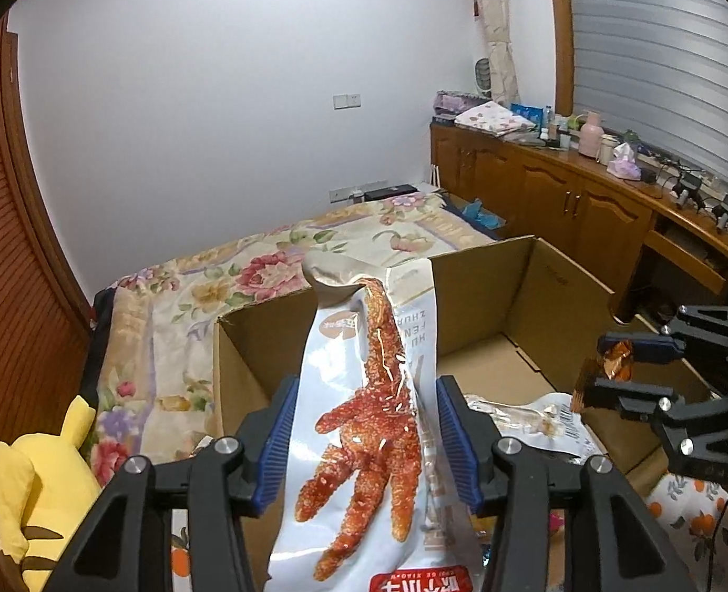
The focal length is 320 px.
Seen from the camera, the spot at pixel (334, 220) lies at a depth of 1.24 metres.
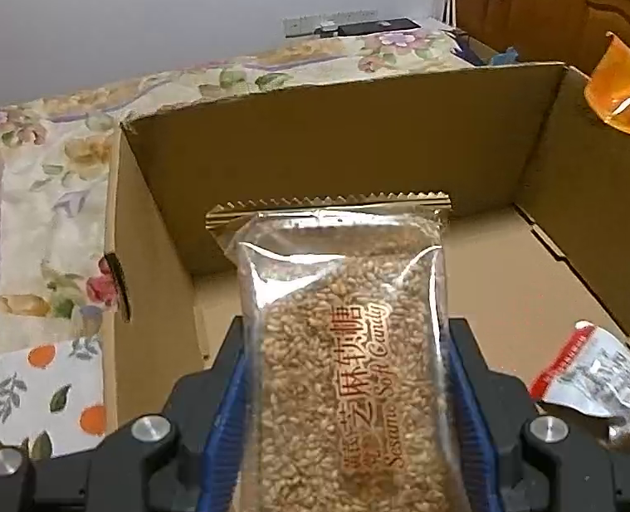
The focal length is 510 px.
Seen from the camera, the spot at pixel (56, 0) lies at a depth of 1.51 metres.
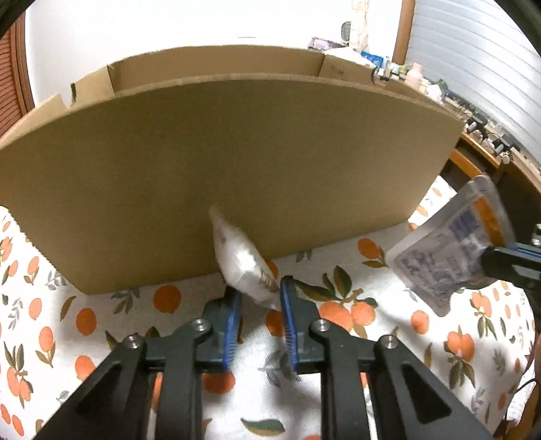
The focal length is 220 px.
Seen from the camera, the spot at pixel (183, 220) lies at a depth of 0.10 metres.
